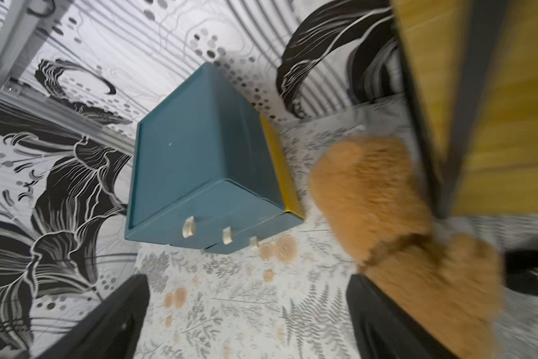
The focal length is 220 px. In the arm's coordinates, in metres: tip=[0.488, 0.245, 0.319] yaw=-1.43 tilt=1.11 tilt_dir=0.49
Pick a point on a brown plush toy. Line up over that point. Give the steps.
Brown plush toy: at (441, 282)
Spot straight below the gripper: (373, 297)
Offset right in the picture ≈ 0.076 m
Offset up in the picture ≈ 0.009 m
Picture right, in the arm's axes = (cos(yaw), sin(yaw)) = (cos(-1.43), sin(-1.43)) = (0.140, -0.990)
Picture up, in the arm's axes = (-sin(yaw), cos(yaw)) = (0.990, 0.140)
Move = offset right × picture right + offset up × picture up = 0.076 × (0.140, -0.990) + 0.009 × (0.990, 0.140) = (0.020, -0.074) m
Target = tip + move = (0.488, 0.245) + (0.020, -0.074) = (0.508, 0.171) m
Length of the move = √(0.020² + (-0.074)²) = 0.077 m
Lined up before moving (within 0.02 m)? 0.077 ≥ 0.02, so no
